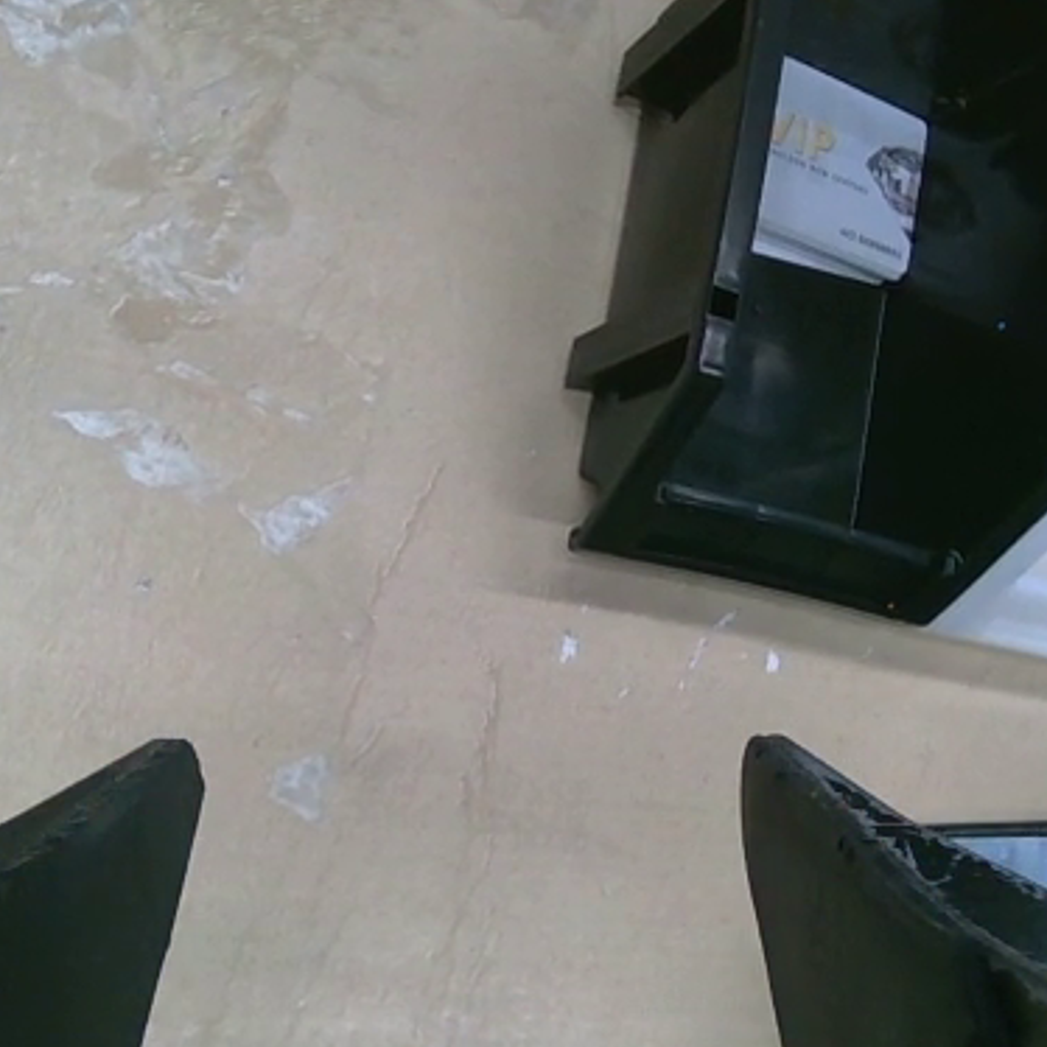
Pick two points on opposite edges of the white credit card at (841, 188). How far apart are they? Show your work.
Physical size ≈ 5.7 cm
Edge pixels: (829, 269), (856, 92)
Size in pixels = sqrt((856 - 829)^2 + (269 - 92)^2) = 179 px
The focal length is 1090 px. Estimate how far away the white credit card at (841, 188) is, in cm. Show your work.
Depth = focal length * physical size / size in pixels = 1090 * 5.7 / 179 = 34.7 cm
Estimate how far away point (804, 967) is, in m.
0.114
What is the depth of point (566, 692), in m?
0.318
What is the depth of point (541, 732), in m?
0.314
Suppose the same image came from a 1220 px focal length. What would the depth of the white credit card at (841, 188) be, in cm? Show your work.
Depth = focal length * physical size / size in pixels = 1220 * 5.7 / 179 = 38.8 cm
